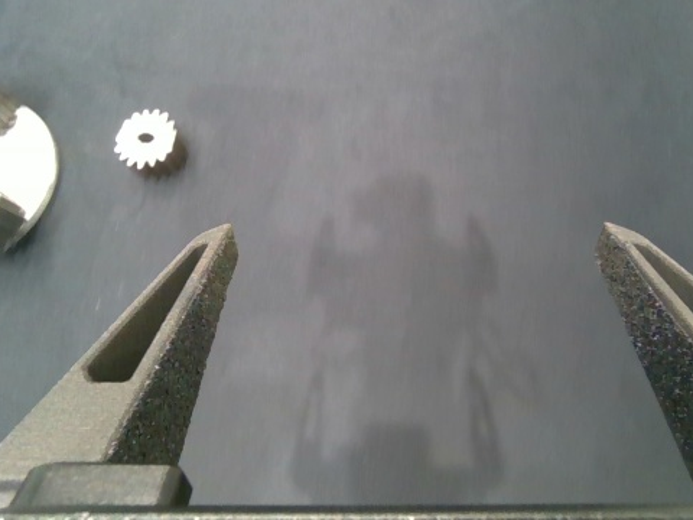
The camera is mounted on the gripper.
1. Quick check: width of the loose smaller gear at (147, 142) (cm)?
4.2 cm
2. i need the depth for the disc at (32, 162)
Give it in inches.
13.8 in
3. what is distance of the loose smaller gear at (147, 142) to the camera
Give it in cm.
34.0 cm
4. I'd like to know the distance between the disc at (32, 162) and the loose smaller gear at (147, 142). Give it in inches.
3.7 in
